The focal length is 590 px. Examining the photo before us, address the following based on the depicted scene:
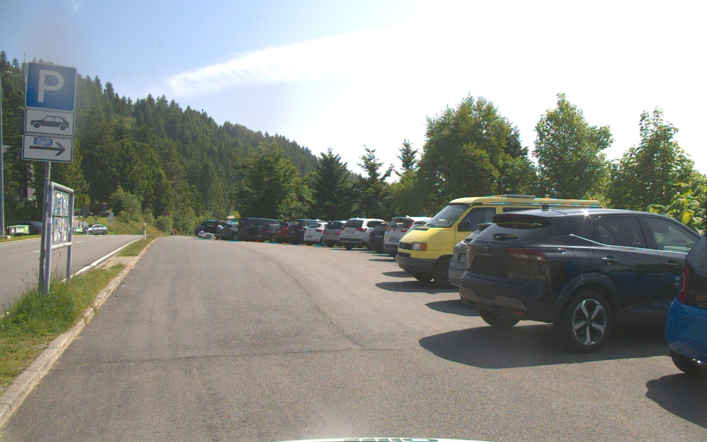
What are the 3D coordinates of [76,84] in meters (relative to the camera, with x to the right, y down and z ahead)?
(-3.76, -1.69, 7.92)

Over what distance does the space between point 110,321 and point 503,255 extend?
565cm

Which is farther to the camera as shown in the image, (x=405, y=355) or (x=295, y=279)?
(x=295, y=279)

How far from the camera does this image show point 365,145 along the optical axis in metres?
54.2

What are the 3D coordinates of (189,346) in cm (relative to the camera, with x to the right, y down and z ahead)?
(-198, 144, 694)

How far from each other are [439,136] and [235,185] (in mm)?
39531

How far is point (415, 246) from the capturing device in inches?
515

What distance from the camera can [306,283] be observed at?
13.5 meters

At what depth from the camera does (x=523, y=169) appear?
33.7m

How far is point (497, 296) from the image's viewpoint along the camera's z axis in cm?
715

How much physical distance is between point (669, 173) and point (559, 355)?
14.3m

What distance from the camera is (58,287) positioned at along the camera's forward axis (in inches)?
488

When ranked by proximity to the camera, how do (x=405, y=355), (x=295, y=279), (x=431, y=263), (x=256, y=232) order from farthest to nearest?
1. (x=256, y=232)
2. (x=295, y=279)
3. (x=431, y=263)
4. (x=405, y=355)

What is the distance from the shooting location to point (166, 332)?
7821 mm

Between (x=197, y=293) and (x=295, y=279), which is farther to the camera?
(x=295, y=279)

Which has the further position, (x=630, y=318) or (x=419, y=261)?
(x=419, y=261)

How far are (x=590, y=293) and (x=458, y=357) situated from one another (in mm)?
1720

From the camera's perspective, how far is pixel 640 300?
22.7 ft

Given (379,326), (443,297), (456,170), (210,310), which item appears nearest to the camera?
(379,326)

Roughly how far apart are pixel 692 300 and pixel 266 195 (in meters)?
54.1

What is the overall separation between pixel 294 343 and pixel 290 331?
2.91 feet

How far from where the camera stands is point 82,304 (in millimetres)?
8965

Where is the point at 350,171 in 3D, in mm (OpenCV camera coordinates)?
(-836, -3926, 53837)
